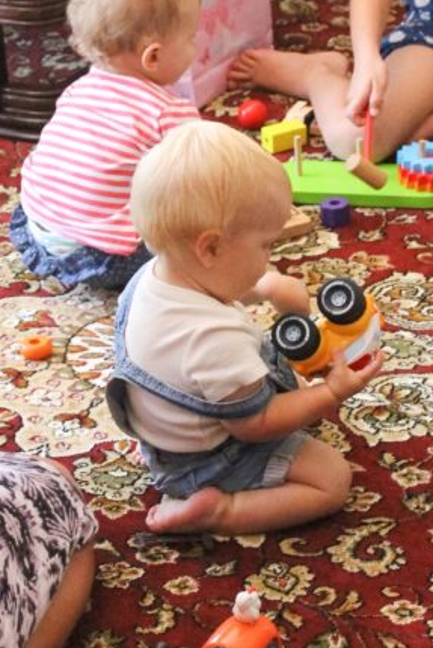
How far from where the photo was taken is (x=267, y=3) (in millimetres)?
2880

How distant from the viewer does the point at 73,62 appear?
2.70 m

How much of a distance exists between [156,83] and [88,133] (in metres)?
0.12

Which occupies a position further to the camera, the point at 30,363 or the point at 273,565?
the point at 30,363

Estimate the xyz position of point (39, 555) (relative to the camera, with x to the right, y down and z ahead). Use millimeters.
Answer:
(-165, 215, 1611)

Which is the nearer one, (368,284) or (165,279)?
(165,279)

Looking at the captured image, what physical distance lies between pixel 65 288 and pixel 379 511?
651mm

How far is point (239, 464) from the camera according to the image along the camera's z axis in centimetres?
181

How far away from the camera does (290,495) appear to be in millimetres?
1798

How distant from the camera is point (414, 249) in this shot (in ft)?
7.63

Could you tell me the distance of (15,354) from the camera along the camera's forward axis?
2163mm

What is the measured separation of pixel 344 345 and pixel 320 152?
0.68m

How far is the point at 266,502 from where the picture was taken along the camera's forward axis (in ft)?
5.89

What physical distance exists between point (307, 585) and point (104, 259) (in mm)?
652

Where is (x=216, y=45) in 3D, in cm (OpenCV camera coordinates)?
(0, -45, 277)

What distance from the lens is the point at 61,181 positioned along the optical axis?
224 centimetres

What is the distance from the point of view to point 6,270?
2.36m

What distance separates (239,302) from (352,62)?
0.89 m

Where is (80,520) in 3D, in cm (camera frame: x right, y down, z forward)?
(-13, 19, 170)

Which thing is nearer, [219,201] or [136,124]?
[219,201]

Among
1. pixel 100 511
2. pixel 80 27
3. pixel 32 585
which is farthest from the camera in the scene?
pixel 80 27

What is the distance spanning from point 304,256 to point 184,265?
60 cm

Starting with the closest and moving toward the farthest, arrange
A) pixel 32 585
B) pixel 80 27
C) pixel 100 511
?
pixel 32 585 < pixel 100 511 < pixel 80 27
